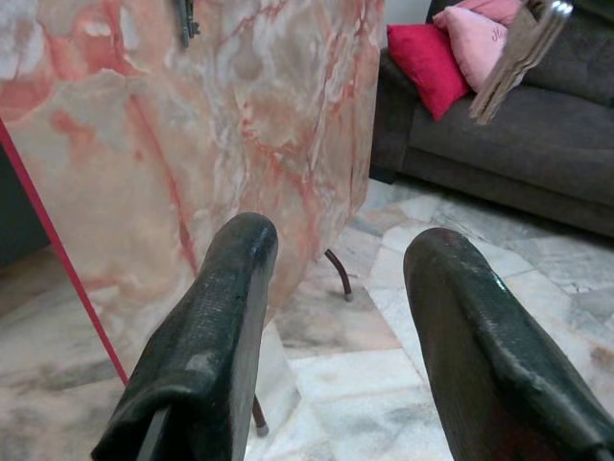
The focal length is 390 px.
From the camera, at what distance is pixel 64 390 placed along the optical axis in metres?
0.884

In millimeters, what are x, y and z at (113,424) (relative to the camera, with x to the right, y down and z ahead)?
(-28, 28, 56)

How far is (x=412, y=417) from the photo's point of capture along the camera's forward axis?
882mm

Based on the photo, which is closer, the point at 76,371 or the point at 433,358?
the point at 433,358

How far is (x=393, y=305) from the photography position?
113.7cm

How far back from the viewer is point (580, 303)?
1.178 m

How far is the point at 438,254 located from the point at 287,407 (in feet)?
2.902

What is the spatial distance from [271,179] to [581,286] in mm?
1134

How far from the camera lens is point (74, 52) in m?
0.317

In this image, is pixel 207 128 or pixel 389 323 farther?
pixel 389 323

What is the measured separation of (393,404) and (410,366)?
0.118 m

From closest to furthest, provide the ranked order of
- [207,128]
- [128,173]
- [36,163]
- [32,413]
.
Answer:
[36,163] → [128,173] → [207,128] → [32,413]

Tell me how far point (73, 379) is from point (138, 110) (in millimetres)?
795

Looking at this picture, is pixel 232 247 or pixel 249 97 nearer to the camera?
pixel 232 247

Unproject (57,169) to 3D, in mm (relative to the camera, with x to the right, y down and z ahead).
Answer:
(-213, -52, 330)

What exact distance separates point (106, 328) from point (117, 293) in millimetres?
41

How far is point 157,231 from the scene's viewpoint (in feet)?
1.481

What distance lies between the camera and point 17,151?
300mm

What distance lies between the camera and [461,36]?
1291 mm

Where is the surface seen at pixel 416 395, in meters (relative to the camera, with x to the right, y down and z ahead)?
(0.259, 0.391, 0.924)

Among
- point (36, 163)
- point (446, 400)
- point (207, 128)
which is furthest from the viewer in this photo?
point (207, 128)

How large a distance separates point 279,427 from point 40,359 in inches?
23.75

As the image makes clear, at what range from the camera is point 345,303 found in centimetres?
113.0
